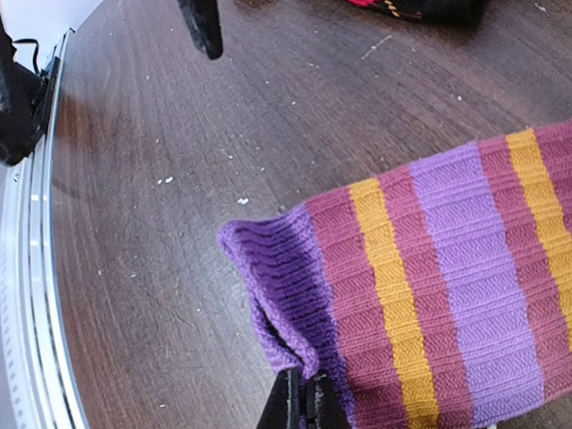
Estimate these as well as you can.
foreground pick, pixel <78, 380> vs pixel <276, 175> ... pixel <276, 175>
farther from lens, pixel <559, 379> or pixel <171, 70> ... pixel <171, 70>
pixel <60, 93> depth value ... 31.6 cm
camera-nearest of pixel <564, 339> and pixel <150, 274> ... pixel <564, 339>
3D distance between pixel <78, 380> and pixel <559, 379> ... 22.7 cm
